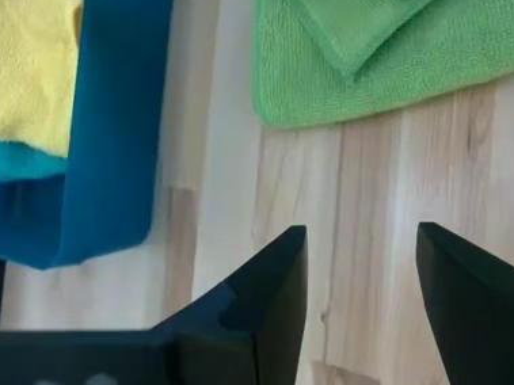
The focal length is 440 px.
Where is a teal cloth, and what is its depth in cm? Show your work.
Pixel: (25, 163)
Endpoints: (25, 145), (25, 179)
Apparent size = 179 - 145 = 34 px
Physical size: about 2.8 cm
Depth = focal length * physical size / apparent size = 440 * 2.8 / 34 = 36.2 cm
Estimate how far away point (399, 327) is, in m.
0.215
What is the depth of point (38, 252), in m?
0.278
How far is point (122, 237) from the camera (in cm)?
28.3
